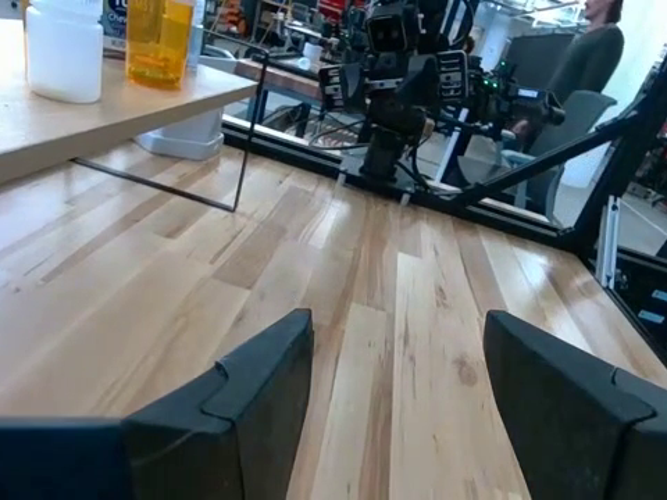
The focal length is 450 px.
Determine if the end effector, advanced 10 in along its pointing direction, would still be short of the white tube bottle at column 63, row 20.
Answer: no
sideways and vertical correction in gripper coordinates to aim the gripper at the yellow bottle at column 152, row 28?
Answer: left: 15.6 cm, then up: 9.6 cm
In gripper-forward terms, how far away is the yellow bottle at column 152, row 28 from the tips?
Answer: 23.9 cm
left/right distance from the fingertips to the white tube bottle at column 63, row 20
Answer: left: 15.9 cm
